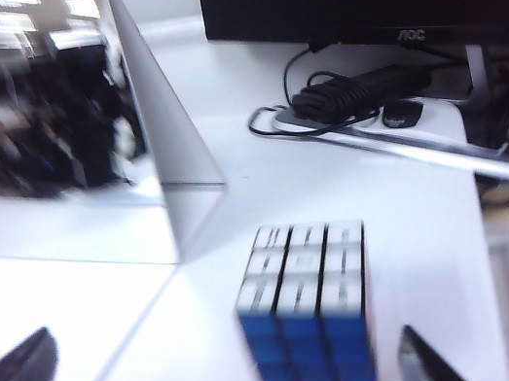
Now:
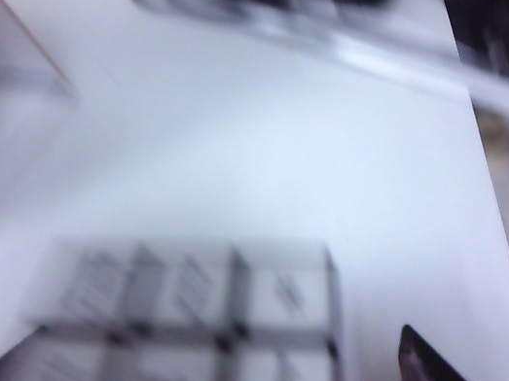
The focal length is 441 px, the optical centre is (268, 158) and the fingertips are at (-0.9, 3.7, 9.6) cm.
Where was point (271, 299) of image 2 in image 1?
[338, 235]
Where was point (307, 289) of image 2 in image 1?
[352, 231]
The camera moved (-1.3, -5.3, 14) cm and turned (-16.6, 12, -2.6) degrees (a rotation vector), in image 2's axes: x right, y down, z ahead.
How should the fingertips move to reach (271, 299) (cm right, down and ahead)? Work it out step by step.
Same point in image 1: (338, 235)
Lens distortion: small
With the camera's turn undone = (338, 235) rotated by (16.6, -12, 2.6) degrees = (244, 107)
Disparity in y = 107 − 299 = -192 px
Pixels from centre = 107 − 158 = -51 px
Depth = (focal length × move down − pixels from centre × move ahead) ÷ disparity = (441 × (-5.3) − (-51) × 14) ÷ (-192) = (-2337.3 − (-714)) ÷ (-192) = -1623.3 ÷ (-192) = 8.5 cm
Right of the camera = (x − centre x) × depth ÷ focal length = (271 − 268) × 8.5 ÷ 441 = 0.1 cm
Down from the camera = (y − centre y) × depth ÷ focal length = (299 − 158) × 8.5 ÷ 441 = 2.7 cm
From the fingertips = (right, down, depth) − fingertips = (0.1, 2.7, 8.5) − (-0.9, 3.7, 9.6) = (1.0, -1.0, -1.1) cm
Between the fingers? maybe
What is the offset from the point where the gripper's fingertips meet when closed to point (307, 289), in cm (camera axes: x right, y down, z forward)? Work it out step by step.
Same point in image 1: (352, 231)
Lens distortion: small
With the camera's turn undone = (352, 231) rotated by (16.6, -12, 2.6) degrees = (257, 103)
Disparity in y = 103 − 289 = -186 px
Pixels from centre = 103 − 158 = -55 px
Depth = (focal length × move down − pixels from centre × move ahead) ÷ disparity = (441 × (-5.3) − (-55) × 14) ÷ (-186) = (-2337.3 − (-770)) ÷ (-186) = -1567.3 ÷ (-186) = 8.4 cm
Right of the camera = (x − centre x) × depth ÷ focal length = (307 − 268) × 8.4 ÷ 441 = 0.7 cm
Down from the camera = (y − centre y) × depth ÷ focal length = (289 − 158) × 8.4 ÷ 441 = 2.5 cm
From the fingertips = (right, down, depth) − fingertips = (0.7, 2.5, 8.4) − (-0.9, 3.7, 9.6) = (1.6, -1.2, -1.2) cm
Between the fingers? maybe
